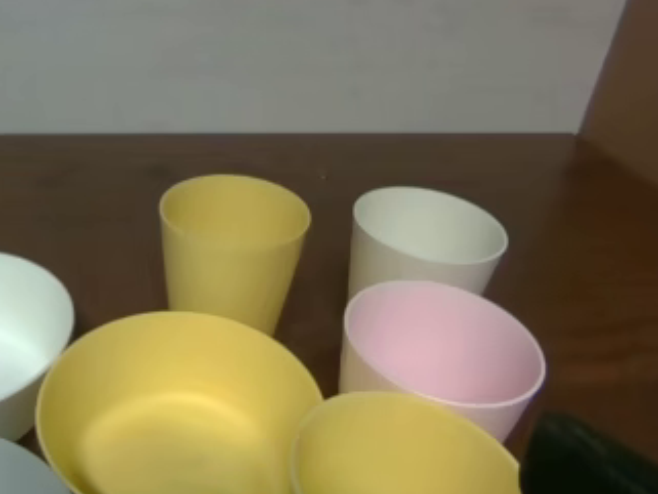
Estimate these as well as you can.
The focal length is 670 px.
1. Give the depth of the spot at <318, 265> relative to the camera. Report lengths in millimetres.
From the lens, the spot at <318, 265> is about 467 mm away.
2. the depth at the spot at <60, 216>, in millimetres?
The spot at <60, 216> sits 461 mm from the camera.
3. Could you check if the spot at <179, 419> is closer to the camera than 630 mm? Answer yes or no.
yes
4. Work out which of the spot at <177, 42> and the spot at <620, 160> is closer to the camera.
Depth-wise, of the spot at <177, 42> and the spot at <620, 160>, the nearer is the spot at <177, 42>.
5. Give the 3D distance separating the spot at <60, 216> and the spot at <306, 162>. Report lengths in millimetres.
The spot at <60, 216> and the spot at <306, 162> sit about 233 mm from each other.
6. In three-dimensional space, how far apart are the spot at <318, 265> and the spot at <179, 419>, in millimetres?
From the spot at <318, 265> to the spot at <179, 419> it is 173 mm.
